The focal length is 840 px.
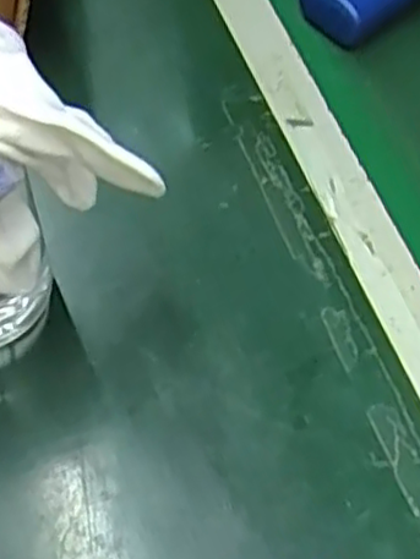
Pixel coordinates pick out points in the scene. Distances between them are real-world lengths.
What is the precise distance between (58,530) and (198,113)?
0.684 feet

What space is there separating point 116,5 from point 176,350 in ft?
0.677

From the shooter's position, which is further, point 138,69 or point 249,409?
point 138,69

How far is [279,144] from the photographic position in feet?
1.333

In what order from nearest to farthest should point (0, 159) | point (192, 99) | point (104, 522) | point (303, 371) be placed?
point (0, 159), point (104, 522), point (303, 371), point (192, 99)

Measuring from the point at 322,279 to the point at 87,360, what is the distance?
4.25 inches

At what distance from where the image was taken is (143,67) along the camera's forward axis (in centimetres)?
42.5

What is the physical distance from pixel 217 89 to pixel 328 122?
0.058m

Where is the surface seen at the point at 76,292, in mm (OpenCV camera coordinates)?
(-58, 6, 366)

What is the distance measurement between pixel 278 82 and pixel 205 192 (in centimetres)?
8.3

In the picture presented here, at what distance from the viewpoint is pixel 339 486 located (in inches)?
12.72

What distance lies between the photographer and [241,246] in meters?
0.378

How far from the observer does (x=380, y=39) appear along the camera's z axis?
46.4 cm

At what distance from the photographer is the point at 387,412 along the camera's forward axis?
33.8cm

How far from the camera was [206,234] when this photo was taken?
0.382m

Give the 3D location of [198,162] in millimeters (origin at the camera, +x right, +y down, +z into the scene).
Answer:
(-5, -55, 399)

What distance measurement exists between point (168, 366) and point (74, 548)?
83 mm

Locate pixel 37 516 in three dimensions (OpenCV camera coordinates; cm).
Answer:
(-6.5, 9.0, 31.4)

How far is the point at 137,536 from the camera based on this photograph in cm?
31.3

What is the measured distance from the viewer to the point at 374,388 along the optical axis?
0.343 metres

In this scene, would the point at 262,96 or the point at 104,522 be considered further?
the point at 262,96

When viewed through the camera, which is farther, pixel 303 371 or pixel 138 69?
pixel 138 69

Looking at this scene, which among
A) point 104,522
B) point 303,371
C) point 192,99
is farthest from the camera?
point 192,99
